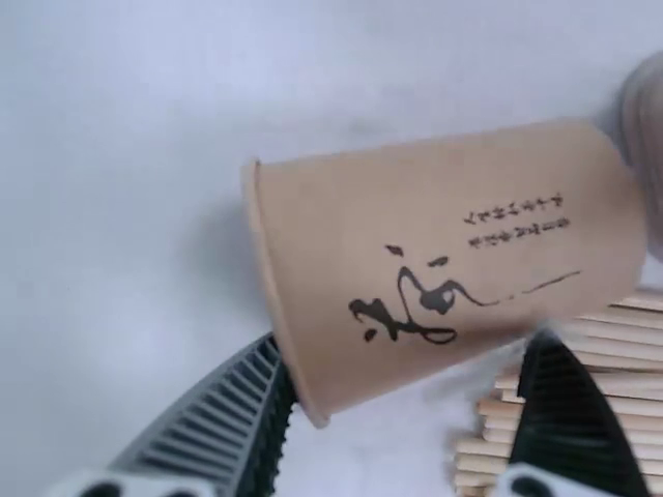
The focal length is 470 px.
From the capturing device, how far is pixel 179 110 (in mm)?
143

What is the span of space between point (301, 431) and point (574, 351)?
96mm

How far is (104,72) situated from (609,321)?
174mm

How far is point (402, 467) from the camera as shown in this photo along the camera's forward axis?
172 mm

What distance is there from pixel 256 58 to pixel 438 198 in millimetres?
71

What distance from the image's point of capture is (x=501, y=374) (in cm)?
15.8

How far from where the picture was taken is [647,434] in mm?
158

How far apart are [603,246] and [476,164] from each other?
0.038 meters

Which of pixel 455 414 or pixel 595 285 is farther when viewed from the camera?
pixel 455 414

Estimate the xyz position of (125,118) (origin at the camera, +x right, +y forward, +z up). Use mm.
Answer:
(-60, 145, 38)

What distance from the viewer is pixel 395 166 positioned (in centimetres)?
10.9

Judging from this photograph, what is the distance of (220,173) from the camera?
148 mm

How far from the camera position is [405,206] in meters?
0.104

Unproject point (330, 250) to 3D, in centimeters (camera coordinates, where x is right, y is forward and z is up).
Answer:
(0.2, 9.9, -0.2)

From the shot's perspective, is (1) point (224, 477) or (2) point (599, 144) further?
(2) point (599, 144)

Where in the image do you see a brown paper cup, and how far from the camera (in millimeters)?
(445,281), 103 millimeters

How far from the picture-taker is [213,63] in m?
0.139
